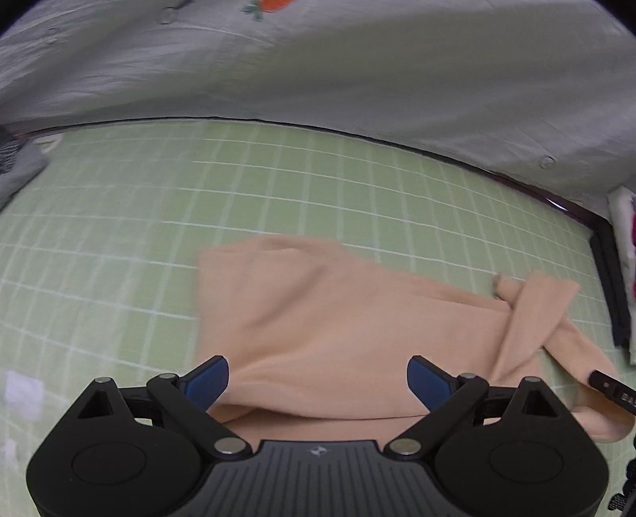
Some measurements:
Pixel (372, 319) or pixel (128, 416), which one's closer?
Pixel (128, 416).
Distance from pixel (452, 413) to pixel (148, 413)? Give it in inches. A rough figure will do.
Approximately 4 inches.
Locate the peach-coloured soft knit garment and estimate the distance from the camera (inches).
(338, 318), 9 inches
